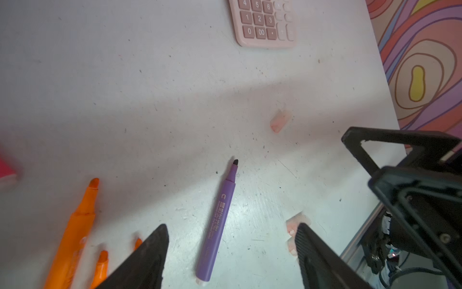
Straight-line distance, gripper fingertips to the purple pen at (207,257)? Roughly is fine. I estimate 9 cm.
